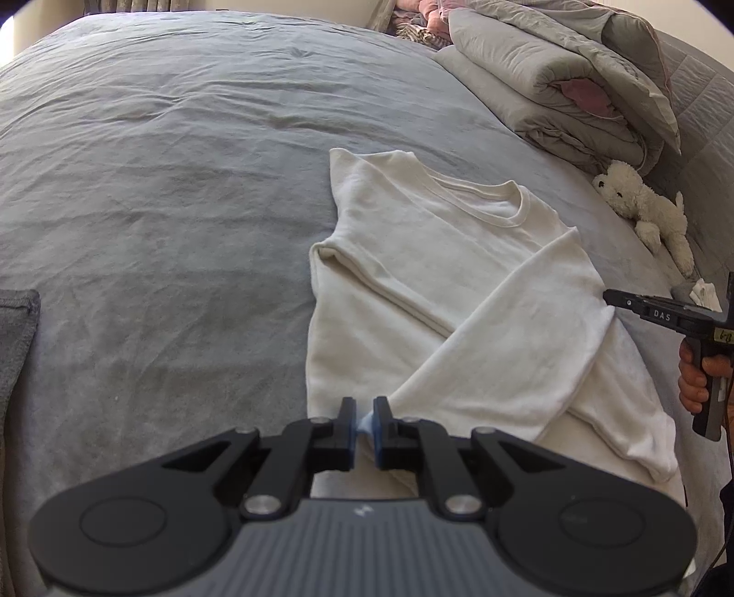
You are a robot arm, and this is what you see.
The range from the camera to the grey bed seen at (160, 183) is 8.8 inches.
The distance from the camera to the folded grey duvet seen at (573, 92) exceeds that to point (73, 318) by 13.8 inches.
The cream long-sleeved shirt seen at (436, 285) appears at a camera distance of 9.5 inches.
Along the optical axis, point (287, 189) lies beyond point (555, 387) by 1.9 inches.
Relative to the camera, point (548, 178) sits at a depth of 19.2 inches.
